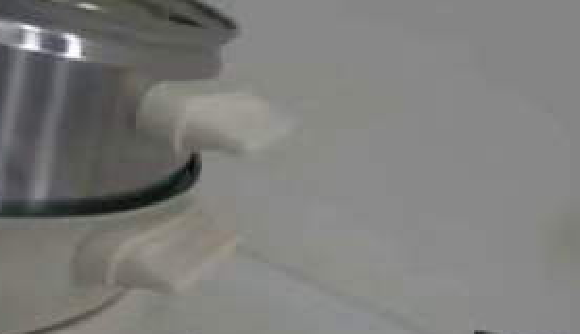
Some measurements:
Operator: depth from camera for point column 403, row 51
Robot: The camera is 59.2 centimeters from point column 403, row 51.
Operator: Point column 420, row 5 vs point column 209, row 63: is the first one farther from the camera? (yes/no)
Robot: Yes.
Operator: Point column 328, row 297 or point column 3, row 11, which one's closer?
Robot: I'd say point column 3, row 11.
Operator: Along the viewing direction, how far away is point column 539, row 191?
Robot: Its depth is about 57.8 centimeters.
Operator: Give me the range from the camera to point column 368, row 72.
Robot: Maybe 60.3 centimeters.
